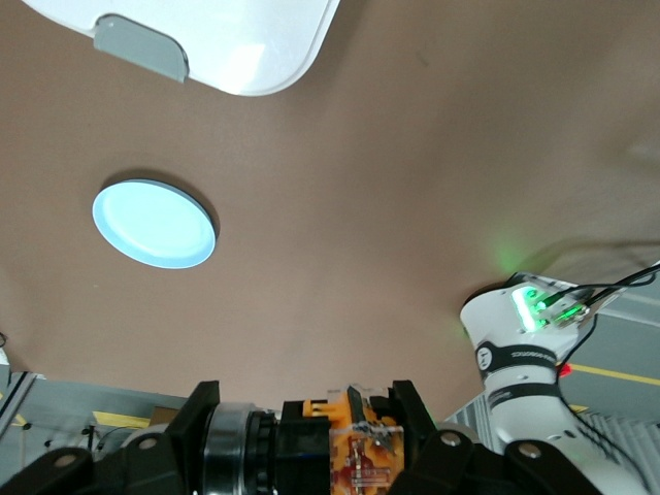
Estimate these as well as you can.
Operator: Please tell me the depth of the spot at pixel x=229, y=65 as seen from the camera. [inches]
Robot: 11.7 inches
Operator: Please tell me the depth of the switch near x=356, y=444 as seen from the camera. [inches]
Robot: 5.1 inches
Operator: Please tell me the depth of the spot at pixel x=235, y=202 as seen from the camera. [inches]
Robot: 23.4 inches
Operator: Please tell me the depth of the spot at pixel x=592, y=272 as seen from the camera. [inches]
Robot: 26.8 inches
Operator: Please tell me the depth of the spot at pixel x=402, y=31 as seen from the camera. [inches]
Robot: 16.4 inches
